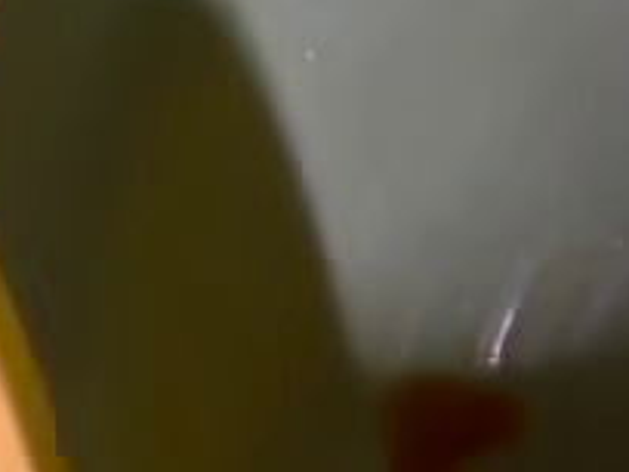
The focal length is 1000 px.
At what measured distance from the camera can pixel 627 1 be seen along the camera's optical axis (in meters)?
0.107

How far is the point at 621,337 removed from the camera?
0.355ft

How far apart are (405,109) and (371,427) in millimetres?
34

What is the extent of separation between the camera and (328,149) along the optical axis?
11.5 cm

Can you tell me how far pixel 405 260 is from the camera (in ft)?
0.371

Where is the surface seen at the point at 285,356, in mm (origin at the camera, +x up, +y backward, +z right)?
(-14, -116, -4)

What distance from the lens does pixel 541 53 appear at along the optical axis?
0.360 feet

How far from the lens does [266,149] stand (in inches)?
4.59

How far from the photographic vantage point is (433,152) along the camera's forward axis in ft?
0.370

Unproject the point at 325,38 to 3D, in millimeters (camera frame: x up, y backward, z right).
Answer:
(22, -115, 1)

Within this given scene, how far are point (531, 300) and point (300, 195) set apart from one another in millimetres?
26

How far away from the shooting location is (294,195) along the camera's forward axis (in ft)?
0.380

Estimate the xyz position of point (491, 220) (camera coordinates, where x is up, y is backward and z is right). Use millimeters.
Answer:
(2, -111, 17)

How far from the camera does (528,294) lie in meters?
0.110
